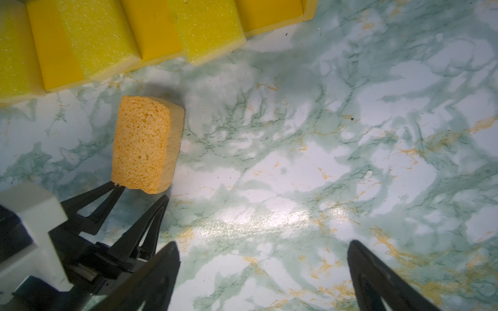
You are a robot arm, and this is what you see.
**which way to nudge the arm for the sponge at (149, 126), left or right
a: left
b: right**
a

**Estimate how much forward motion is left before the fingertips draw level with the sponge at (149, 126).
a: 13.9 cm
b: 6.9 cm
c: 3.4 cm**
a

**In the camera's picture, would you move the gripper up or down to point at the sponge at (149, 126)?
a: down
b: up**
b

